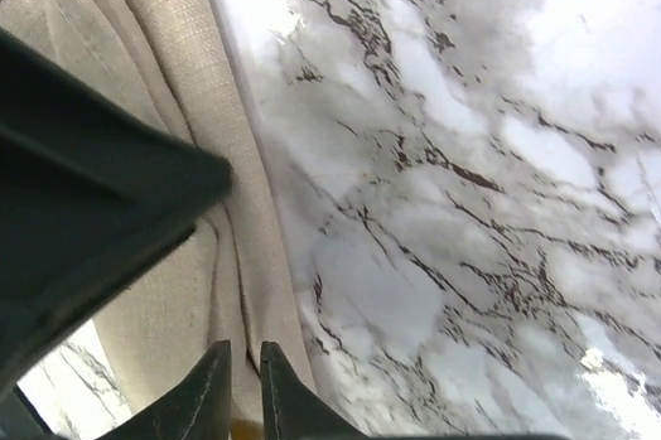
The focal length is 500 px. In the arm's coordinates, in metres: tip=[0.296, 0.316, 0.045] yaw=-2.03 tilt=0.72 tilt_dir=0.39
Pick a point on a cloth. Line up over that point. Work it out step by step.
Cloth: at (140, 42)
Spot straight below the gripper: (283, 324)
Gap right in the image ≈ -0.044 m
Gap up in the image ≈ 0.087 m
Image right, in the arm's axes = (cos(yaw), sin(yaw)) = (cos(-2.03), sin(-2.03)) = (-0.443, -0.896)
Image up, in the arm's axes = (-sin(yaw), cos(yaw)) = (0.896, -0.443)
Move = gap right × image right + gap up × image up = -0.044 × (-0.443, -0.896) + 0.087 × (0.896, -0.443) = (0.097, 0.001) m
New position = tip + move = (0.296, 0.316) + (0.097, 0.001) = (0.393, 0.317) m
Length of the move = √(0.097² + 0.001²) = 0.097 m
Lined up to begin with (within 0.02 m)? 0.097 ≥ 0.02, so no
